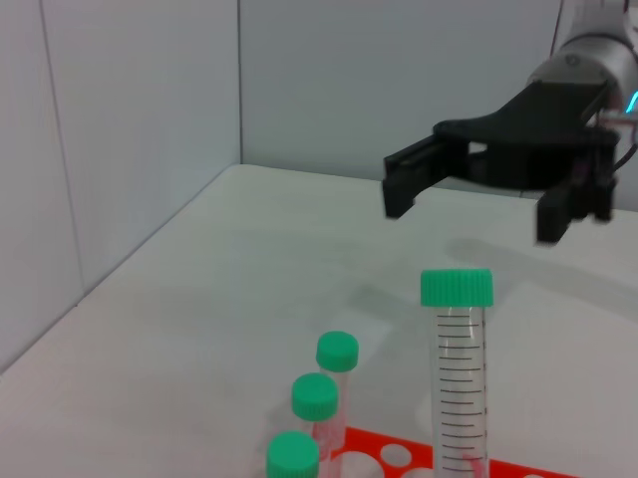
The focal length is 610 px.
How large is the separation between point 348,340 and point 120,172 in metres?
0.337

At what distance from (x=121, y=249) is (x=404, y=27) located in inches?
16.70

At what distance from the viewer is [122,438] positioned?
38.6 cm

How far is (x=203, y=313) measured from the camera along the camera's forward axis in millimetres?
513

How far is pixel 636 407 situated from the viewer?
0.443m

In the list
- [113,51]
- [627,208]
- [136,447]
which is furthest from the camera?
[627,208]

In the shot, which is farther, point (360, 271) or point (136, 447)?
point (360, 271)

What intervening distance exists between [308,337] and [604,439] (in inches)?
8.74

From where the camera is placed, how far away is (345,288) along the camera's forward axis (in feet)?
1.846

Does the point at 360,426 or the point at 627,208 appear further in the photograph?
the point at 627,208

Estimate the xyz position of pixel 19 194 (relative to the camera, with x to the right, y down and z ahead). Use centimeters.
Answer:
(-20.5, -3.3, 43.0)

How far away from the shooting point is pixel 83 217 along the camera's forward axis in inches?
19.98

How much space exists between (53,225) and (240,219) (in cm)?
23.8

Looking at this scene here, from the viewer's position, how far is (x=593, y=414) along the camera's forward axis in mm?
434

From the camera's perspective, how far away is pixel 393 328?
0.511 metres

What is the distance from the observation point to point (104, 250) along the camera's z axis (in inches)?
21.49

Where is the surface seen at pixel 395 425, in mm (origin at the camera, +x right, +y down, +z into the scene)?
(56, 124, 411)
